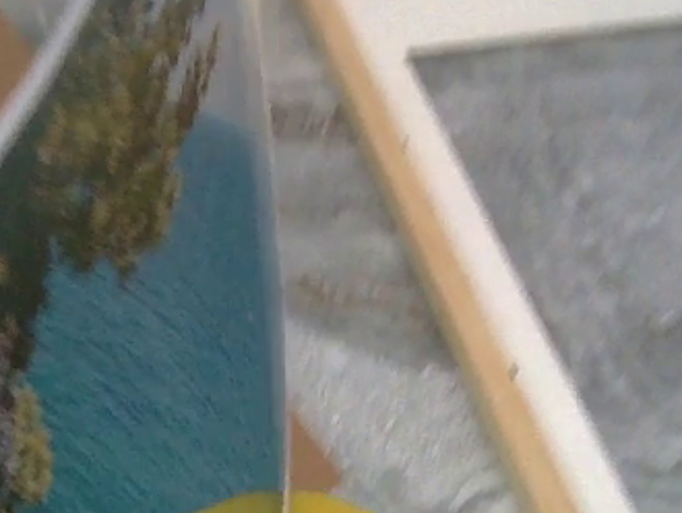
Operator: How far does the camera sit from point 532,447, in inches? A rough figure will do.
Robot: Approximately 13in.
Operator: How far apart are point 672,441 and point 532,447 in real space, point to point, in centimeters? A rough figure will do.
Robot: That's roughly 7cm.
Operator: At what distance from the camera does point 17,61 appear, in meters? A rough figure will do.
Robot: About 0.38m.
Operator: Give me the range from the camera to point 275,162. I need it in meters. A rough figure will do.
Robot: It's 0.39m away.
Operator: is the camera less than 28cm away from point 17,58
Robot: no
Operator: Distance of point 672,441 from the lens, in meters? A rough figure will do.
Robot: It's about 0.36m away.
